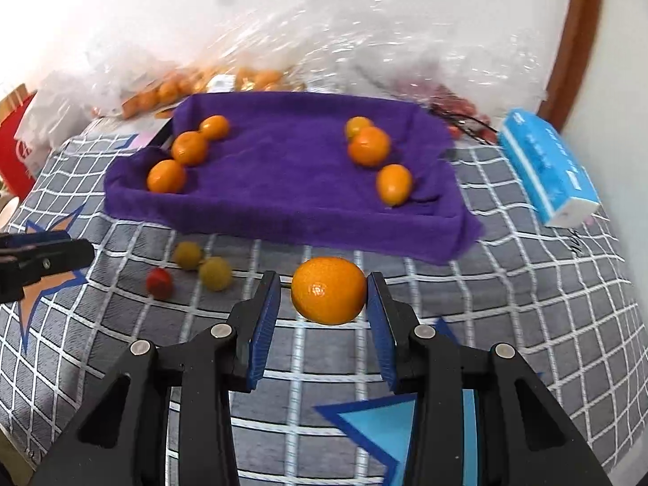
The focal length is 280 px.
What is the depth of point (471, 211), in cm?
25.8
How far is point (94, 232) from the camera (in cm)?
21.5
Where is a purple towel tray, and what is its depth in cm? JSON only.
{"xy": [282, 218], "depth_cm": 21.1}
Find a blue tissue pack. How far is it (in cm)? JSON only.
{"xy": [548, 169], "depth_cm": 22.8}
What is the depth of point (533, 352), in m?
0.148
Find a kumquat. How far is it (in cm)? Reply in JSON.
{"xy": [394, 184], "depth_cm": 24.2}
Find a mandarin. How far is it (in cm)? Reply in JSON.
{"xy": [329, 291], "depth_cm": 10.5}
